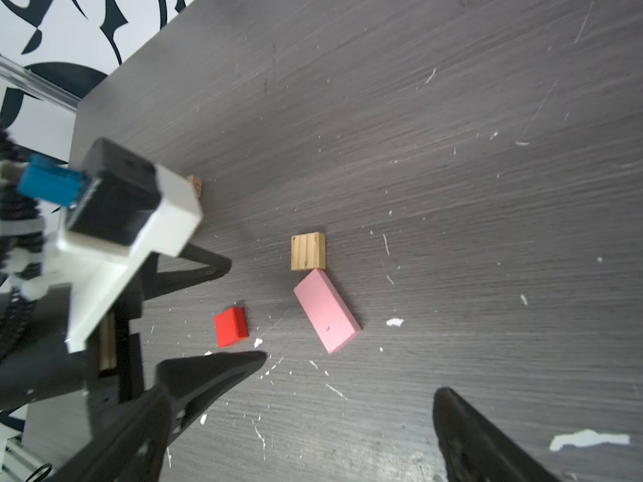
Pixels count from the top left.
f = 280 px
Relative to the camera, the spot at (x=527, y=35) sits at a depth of 205 mm.
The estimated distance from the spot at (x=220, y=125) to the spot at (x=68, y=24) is 471 mm.
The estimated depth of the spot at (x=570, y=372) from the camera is 166 mm.
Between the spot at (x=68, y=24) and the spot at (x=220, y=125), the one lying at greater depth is the spot at (x=68, y=24).
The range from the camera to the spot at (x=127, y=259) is 114 mm.
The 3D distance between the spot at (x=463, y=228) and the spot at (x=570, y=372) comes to 94 mm.
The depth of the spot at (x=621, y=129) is 173 mm.
